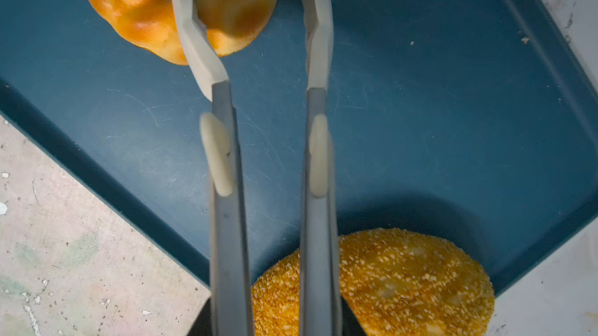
> gripper has to go left to reach the yellow bun at (416, 290)?
No
> Still short of the dark blue tray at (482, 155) after the jaws advance 90 millimetres straight ahead?
Yes
> What lateral correction lines the TCP up with the dark blue tray? I need it in mm.
147 millimetres right
> Quick check: fingertips to the yellow bun at (416, 290), along the approach axis, how far? I need it in mm.
54 millimetres
